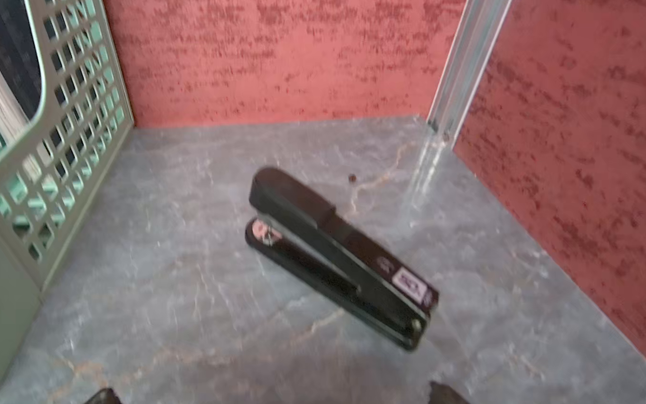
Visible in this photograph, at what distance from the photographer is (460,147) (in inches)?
19.75

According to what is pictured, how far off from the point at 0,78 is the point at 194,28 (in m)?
0.207

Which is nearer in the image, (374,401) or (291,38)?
(374,401)

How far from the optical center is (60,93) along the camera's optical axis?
24.4 centimetres

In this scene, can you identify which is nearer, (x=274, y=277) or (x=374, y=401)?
(x=374, y=401)

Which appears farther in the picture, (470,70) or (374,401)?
(470,70)

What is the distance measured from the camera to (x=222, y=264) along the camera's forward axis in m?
0.245

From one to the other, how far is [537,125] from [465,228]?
15.7 cm

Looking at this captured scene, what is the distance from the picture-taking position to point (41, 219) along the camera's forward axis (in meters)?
0.201

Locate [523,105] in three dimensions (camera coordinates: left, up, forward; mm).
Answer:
(-216, 97, 405)

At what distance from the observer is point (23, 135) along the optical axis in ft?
0.619

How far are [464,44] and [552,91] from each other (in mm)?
125

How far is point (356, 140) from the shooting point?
0.414m

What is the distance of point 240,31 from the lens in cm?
38.7

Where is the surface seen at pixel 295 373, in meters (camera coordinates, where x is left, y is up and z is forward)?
(0.018, -0.099, 0.192)

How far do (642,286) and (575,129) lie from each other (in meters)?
0.138

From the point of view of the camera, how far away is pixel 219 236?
0.878ft

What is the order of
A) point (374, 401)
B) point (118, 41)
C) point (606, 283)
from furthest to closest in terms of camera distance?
point (118, 41) > point (606, 283) > point (374, 401)

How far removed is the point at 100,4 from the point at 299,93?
24.7 centimetres

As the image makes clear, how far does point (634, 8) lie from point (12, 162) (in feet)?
1.551

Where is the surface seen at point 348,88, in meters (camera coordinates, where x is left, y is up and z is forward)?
(-0.030, 0.144, 0.464)

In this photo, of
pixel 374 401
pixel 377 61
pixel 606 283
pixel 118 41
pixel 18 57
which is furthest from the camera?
pixel 377 61

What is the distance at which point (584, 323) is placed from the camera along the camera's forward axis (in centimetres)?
25.2
